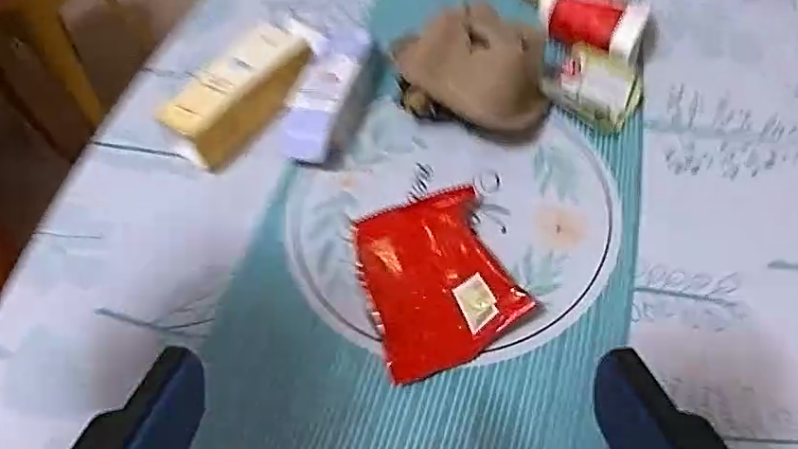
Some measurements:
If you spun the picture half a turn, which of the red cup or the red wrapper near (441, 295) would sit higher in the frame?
the red wrapper

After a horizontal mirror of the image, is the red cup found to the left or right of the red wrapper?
left

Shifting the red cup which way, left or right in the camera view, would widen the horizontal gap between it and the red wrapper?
right

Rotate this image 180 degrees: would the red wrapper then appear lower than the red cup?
no

